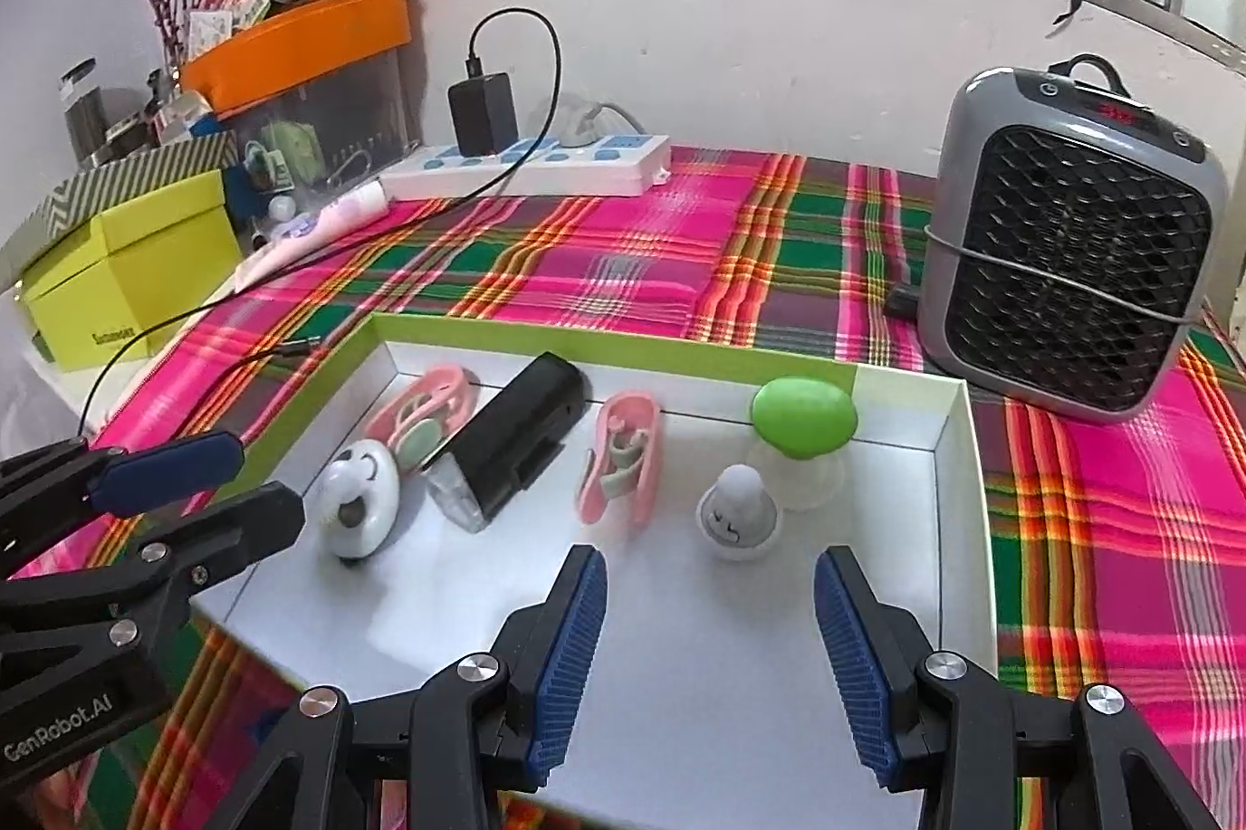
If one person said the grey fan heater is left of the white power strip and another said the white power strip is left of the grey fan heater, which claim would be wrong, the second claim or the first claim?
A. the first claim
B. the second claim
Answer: A. the first claim
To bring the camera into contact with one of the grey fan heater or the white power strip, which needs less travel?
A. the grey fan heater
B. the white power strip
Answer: A. the grey fan heater
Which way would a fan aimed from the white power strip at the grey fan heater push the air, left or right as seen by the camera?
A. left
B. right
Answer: B. right
